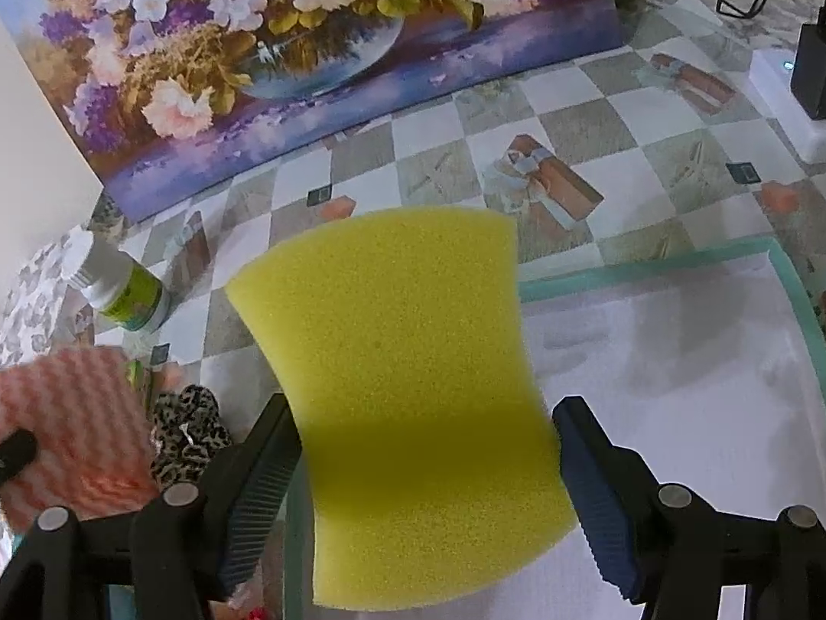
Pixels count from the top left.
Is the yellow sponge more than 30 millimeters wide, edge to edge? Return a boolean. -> true
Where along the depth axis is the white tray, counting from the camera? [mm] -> 180 millimeters
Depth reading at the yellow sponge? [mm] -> 102 millimeters
